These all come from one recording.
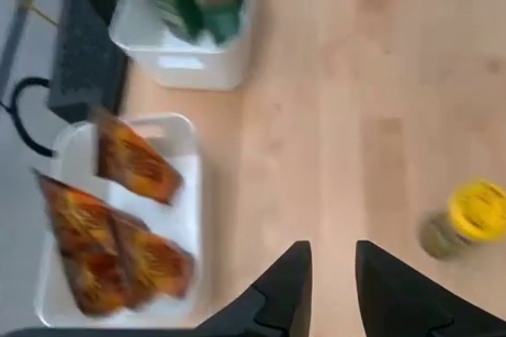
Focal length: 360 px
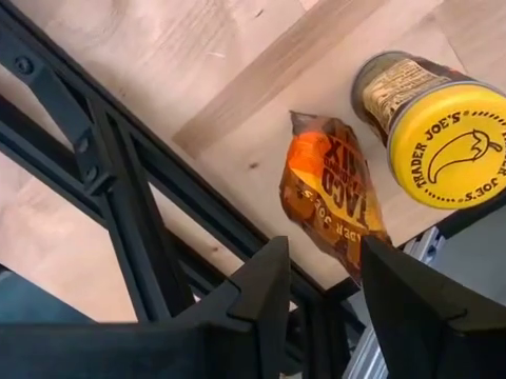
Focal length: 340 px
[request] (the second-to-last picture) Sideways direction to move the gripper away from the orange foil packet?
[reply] right
